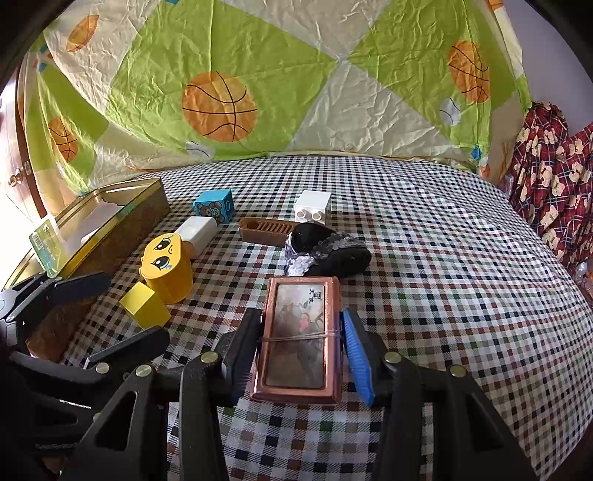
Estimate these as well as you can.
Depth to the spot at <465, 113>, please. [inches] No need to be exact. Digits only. 13
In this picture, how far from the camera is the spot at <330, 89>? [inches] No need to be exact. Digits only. 13
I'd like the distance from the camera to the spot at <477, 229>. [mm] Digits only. 237
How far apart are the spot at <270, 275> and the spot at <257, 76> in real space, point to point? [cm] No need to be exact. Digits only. 37
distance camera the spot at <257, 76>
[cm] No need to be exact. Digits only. 32
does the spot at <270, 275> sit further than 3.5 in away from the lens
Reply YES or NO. YES
